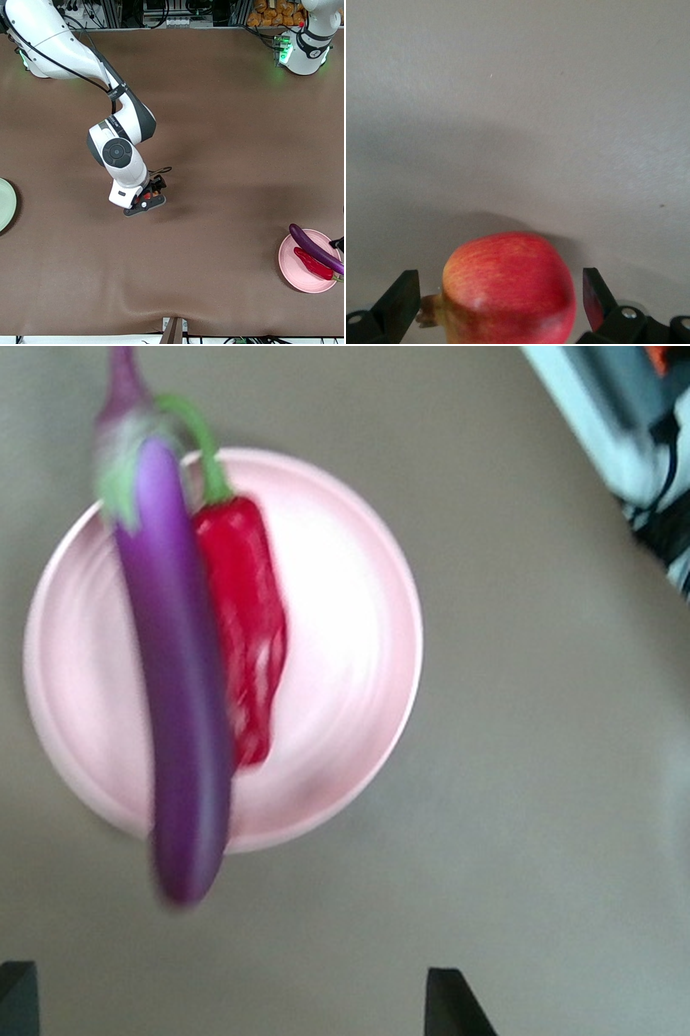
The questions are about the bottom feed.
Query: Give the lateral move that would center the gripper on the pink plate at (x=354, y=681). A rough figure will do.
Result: right 5 centimetres
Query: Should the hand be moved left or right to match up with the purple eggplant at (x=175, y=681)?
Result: left
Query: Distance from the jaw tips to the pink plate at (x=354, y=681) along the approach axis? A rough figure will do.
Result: roughly 21 centimetres
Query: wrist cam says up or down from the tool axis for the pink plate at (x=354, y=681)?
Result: up
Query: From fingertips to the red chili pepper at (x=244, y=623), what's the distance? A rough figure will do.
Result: roughly 19 centimetres
